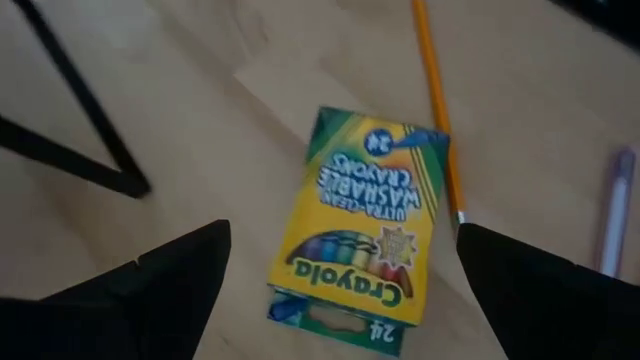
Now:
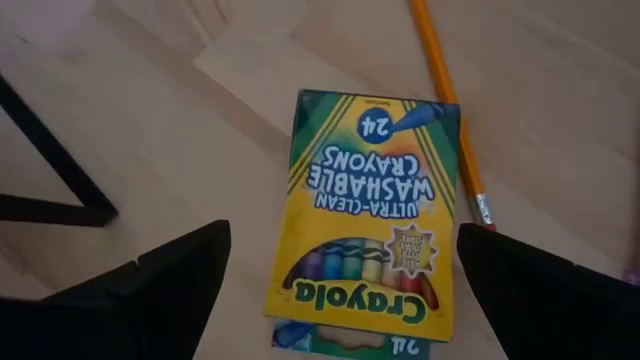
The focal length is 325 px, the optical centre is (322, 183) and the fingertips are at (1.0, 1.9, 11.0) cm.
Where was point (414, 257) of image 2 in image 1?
[397, 253]
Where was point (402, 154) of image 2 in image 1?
[398, 168]
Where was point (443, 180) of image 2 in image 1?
[429, 193]
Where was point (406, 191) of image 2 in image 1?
[398, 199]
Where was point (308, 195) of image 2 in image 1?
[316, 191]
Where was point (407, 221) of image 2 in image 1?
[395, 223]
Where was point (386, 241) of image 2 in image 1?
[376, 237]
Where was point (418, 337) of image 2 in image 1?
[393, 319]
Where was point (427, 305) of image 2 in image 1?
[403, 293]
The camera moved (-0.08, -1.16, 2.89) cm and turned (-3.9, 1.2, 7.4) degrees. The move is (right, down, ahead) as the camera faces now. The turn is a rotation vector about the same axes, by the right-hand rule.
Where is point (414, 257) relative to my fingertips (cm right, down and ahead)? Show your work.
Match in image 1: (397, 253)
Lens distortion: small
With the camera's turn undone = (397, 253) rotated by (3.9, -1.2, -7.4) degrees = (396, 220)
Parallax in y = 220 - 257 = -37 px
Pixels from centre = 220 - 183 = 37 px
Depth = (focal length × move down - pixels from centre × move ahead) / parallax = (325 × (-1.16) - 37 × 2.89) / (-37) = (-377 - 106.93) / (-37) = -483.93 / (-37) = 13.1 cm
Right of the camera = (x - centre x) × depth / focal length = (414 - 322) × 13.1 / 325 = 3.7 cm
Down from the camera = (y - centre y) × depth / focal length = (257 - 183) × 13.1 / 325 = 3.0 cm
From the fingertips = (right, down, depth) - fingertips = (3.7, 3.0, 13.1) - (1.0, 1.9, 11.0) = (2.7, 1.1, 2.1) cm
Between the fingers? no
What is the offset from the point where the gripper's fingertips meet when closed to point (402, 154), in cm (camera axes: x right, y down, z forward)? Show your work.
Match in image 1: (398, 168)
Lens distortion: small
With the camera's turn undone = (398, 168) rotated by (3.9, -1.2, -7.4) degrees = (387, 137)
Parallax in y = 137 - 154 = -17 px
Pixels from centre = 137 - 183 = -46 px
Depth = (focal length × move down - pixels from centre × move ahead) / parallax = (325 × (-1.16) - (-46) × 2.89) / (-17) = (-377 - (-132.94)) / (-17) = -244.06 / (-17) = 14.4 cm
Right of the camera = (x - centre x) × depth / focal length = (402 - 322) × 14.4 / 325 = 3.5 cm
Down from the camera = (y - centre y) × depth / focal length = (154 - 183) × 14.4 / 325 = -1.3 cm
From the fingertips = (right, down, depth) - fingertips = (3.5, -1.3, 14.4) - (1.0, 1.9, 11.0) = (2.5, -3.2, 3.4) cm
Between the fingers? no
